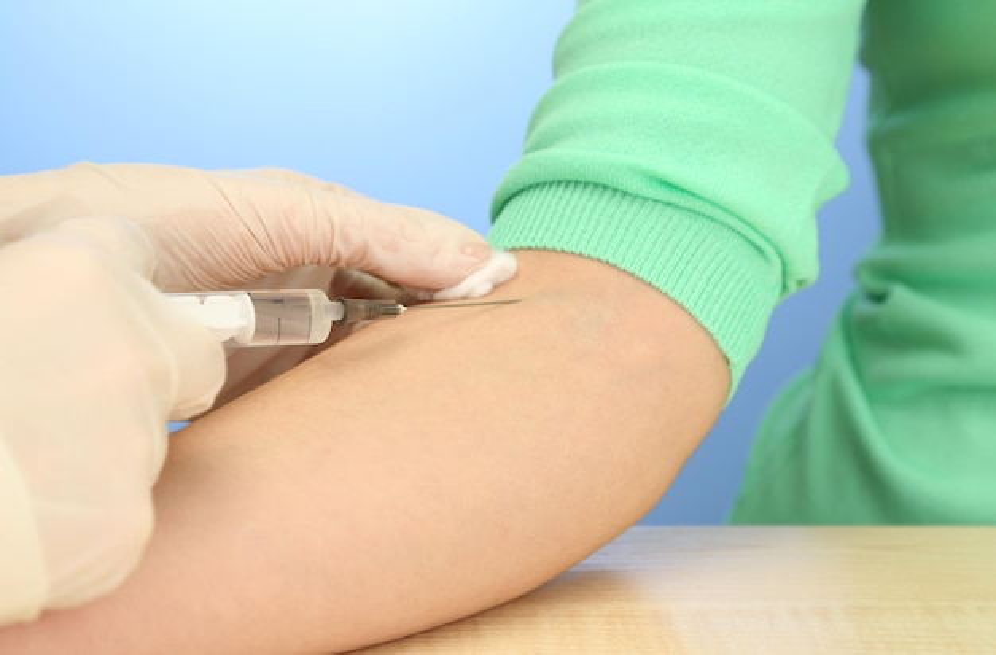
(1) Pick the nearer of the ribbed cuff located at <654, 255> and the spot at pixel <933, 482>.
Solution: The ribbed cuff located at <654, 255>
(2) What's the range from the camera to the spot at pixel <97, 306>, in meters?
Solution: 0.397 m
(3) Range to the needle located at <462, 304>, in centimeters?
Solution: 51.7 cm
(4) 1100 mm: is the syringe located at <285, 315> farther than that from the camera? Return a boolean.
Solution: False
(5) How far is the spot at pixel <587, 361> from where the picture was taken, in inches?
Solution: 19.4 in
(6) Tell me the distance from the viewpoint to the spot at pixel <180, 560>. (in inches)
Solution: 17.1 in
